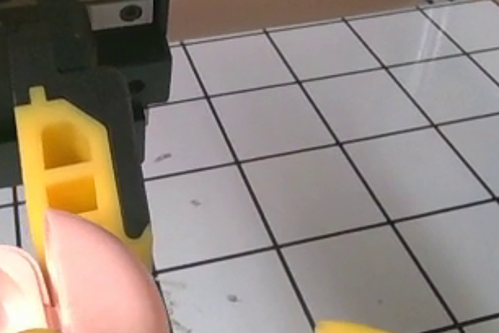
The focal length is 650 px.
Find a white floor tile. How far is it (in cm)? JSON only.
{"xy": [312, 195], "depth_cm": 55.7}
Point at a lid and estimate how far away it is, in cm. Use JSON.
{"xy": [110, 310], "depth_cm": 10.4}
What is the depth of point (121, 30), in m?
0.173
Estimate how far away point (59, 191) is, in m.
0.137
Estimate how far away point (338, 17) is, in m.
0.806
